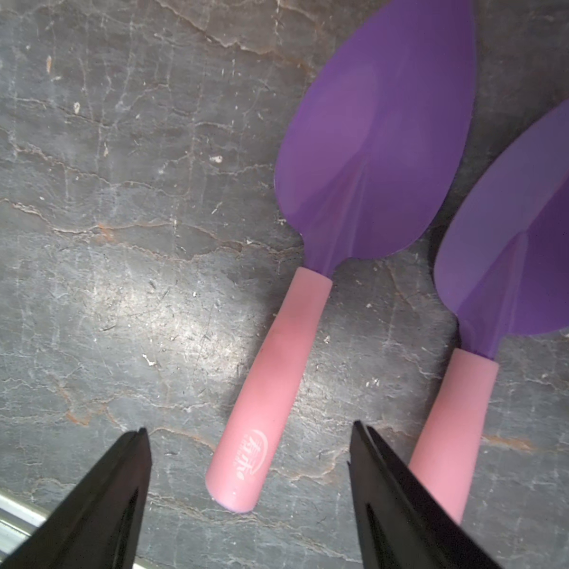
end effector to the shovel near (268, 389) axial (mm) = 42
